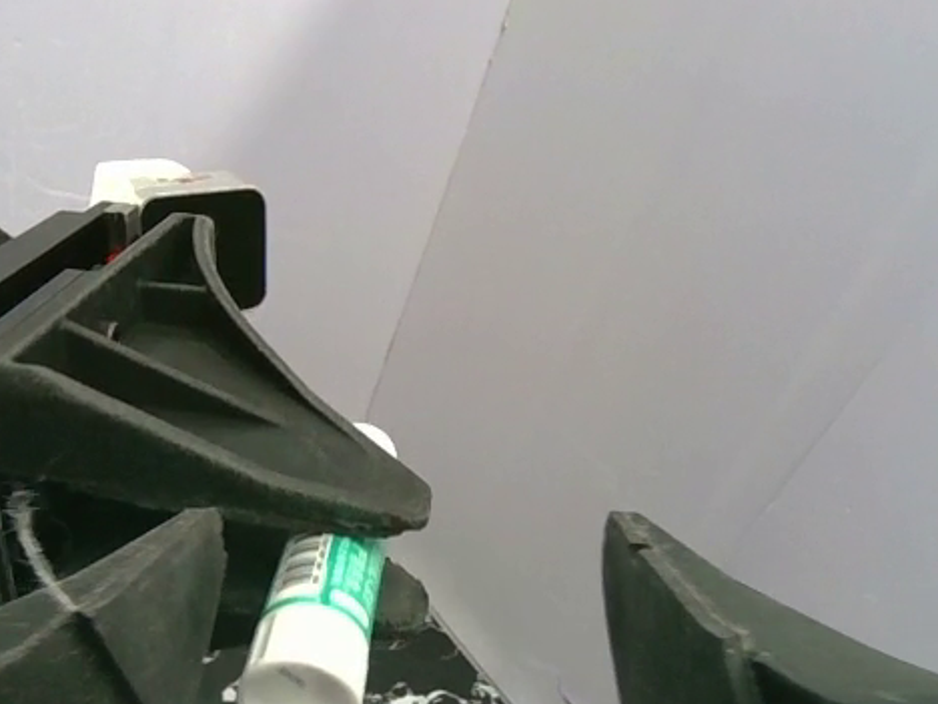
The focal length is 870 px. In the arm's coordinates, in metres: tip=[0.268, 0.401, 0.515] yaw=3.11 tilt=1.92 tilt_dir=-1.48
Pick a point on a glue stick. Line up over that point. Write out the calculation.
Glue stick: pixel (305, 668)
Where the gripper would land: (384, 587)
Error right in the image ≈ -0.011 m
Error up in the image ≈ -0.023 m
Image right, in the arm's axes = (cos(yaw), sin(yaw)) = (cos(3.11), sin(3.11)) = (-1.000, 0.032)
Image up, in the arm's axes = (-sin(yaw), cos(yaw)) = (-0.032, -1.000)
Move = error right × image right + error up × image up = -0.011 × (-1.000, 0.032) + (-0.023) × (-0.032, -1.000) = (0.012, 0.023) m
Target = tip + move = (0.268, 0.401) + (0.012, 0.023) = (0.280, 0.424) m
Distance to move = √(0.012² + 0.023²) = 0.026 m
Lined up before the move (within 0.02 m)? 0.026 ≥ 0.02, so no
